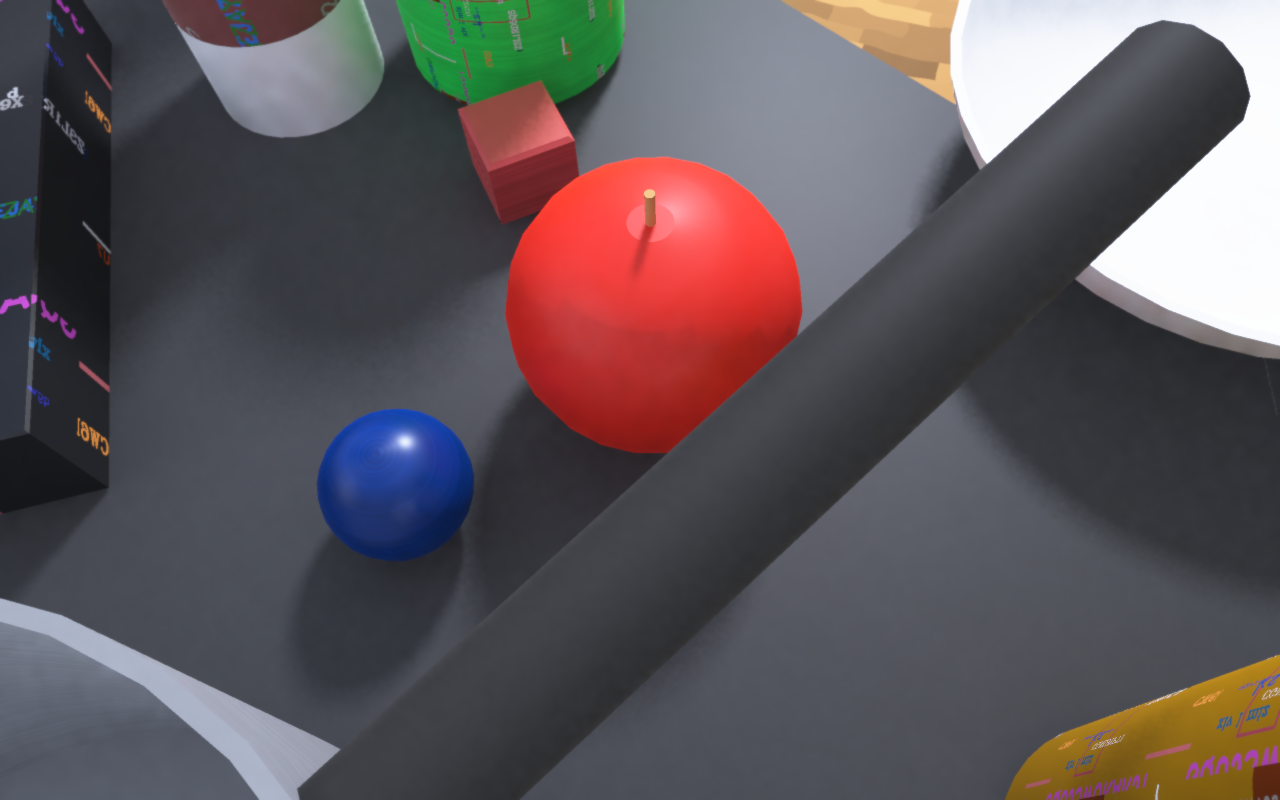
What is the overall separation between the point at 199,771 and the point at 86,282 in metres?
0.152

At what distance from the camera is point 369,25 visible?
324mm

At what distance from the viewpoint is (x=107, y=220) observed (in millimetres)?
308

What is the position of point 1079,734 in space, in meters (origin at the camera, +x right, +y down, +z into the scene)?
(0.095, 0.072, 0.199)

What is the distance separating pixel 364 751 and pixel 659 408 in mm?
113

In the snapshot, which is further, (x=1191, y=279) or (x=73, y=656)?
(x=1191, y=279)

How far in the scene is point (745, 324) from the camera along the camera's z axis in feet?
0.704

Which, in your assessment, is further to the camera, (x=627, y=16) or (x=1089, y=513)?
(x=627, y=16)

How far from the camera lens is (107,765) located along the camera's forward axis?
0.746 feet

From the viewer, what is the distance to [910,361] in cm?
12.7

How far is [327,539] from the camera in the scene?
0.843 ft

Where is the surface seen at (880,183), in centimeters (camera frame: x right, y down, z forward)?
(8.0, -7.2, 30.8)

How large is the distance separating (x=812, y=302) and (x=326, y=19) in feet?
0.591

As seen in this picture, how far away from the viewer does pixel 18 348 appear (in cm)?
24.3

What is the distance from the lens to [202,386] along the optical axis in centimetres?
28.1

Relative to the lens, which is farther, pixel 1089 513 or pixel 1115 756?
pixel 1089 513

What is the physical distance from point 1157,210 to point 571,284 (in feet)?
0.661
